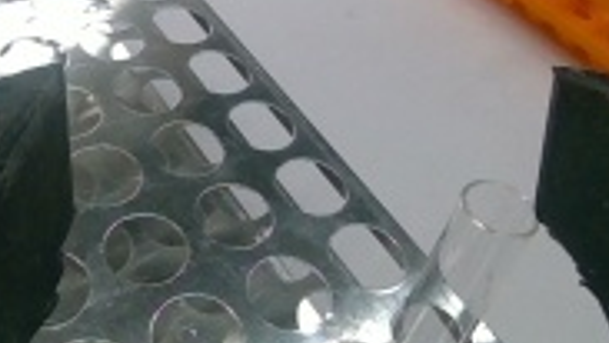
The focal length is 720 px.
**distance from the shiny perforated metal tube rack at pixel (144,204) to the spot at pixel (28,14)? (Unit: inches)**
approximately 3.1 inches

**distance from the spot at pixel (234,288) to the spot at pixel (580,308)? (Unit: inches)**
approximately 6.7 inches

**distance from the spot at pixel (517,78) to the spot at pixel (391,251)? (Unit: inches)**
approximately 8.8 inches

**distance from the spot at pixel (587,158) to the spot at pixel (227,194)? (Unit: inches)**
approximately 3.9 inches

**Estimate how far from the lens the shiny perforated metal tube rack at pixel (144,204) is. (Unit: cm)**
approximately 16.9 centimetres

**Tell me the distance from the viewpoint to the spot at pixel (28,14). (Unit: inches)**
approximately 8.0 inches

